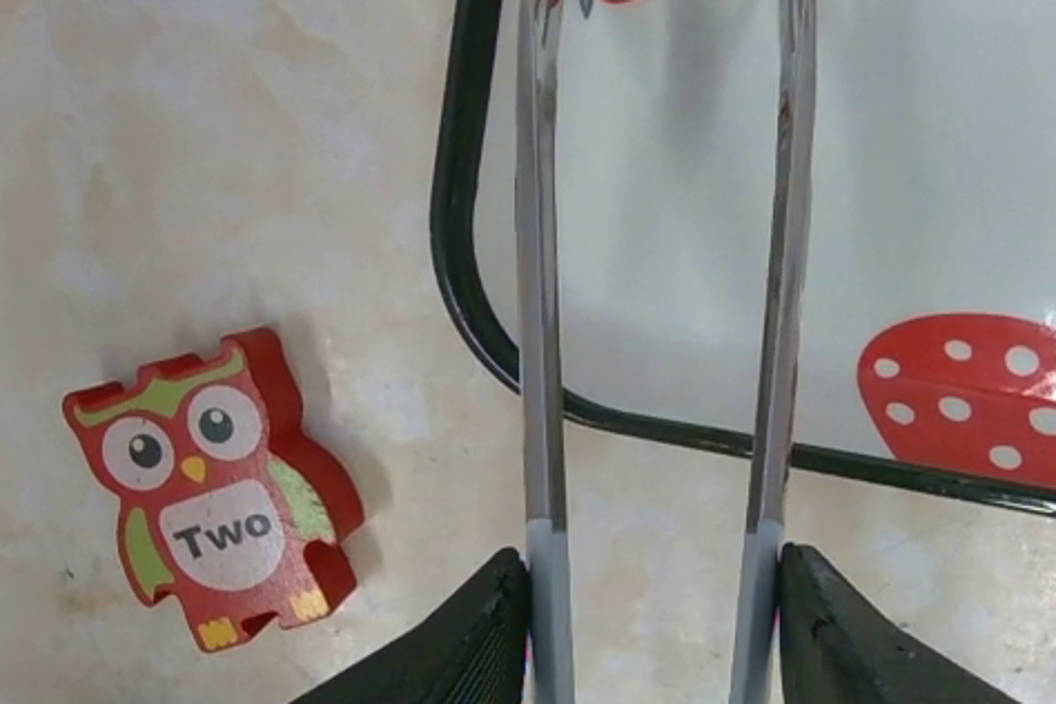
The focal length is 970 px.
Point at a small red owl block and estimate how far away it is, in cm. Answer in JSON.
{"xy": [241, 511], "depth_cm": 22.5}
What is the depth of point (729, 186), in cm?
21.6
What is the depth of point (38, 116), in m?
0.225
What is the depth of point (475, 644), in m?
0.103
